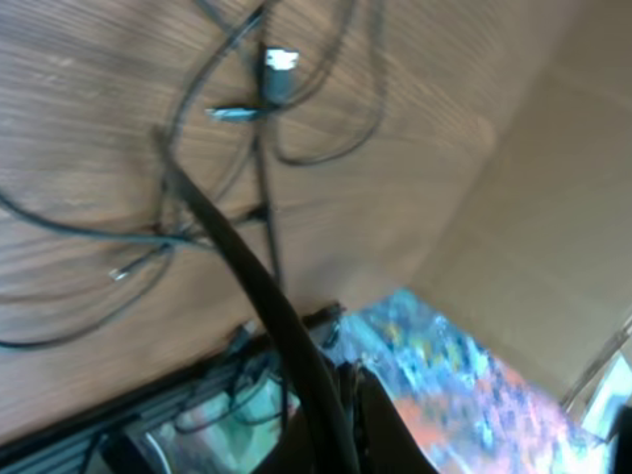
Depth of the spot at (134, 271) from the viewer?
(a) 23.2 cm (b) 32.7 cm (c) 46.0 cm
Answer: b
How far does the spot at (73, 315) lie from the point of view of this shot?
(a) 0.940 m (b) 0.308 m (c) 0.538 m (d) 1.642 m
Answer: b
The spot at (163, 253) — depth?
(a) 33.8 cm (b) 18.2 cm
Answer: a
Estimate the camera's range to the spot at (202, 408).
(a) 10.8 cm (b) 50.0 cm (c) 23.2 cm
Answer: b
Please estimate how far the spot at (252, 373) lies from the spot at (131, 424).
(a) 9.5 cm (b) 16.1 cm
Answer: b
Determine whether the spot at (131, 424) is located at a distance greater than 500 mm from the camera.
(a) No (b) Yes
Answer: a
